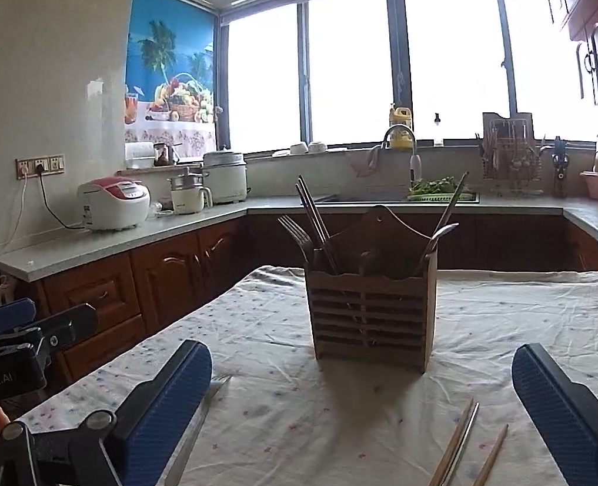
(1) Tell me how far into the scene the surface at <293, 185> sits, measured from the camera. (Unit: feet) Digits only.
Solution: 7.6
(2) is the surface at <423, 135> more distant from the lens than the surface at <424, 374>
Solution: yes
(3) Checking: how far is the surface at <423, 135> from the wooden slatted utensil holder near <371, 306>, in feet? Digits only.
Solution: 6.2
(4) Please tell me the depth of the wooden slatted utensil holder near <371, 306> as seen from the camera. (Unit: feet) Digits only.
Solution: 1.3
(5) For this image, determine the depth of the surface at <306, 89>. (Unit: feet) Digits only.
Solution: 7.6
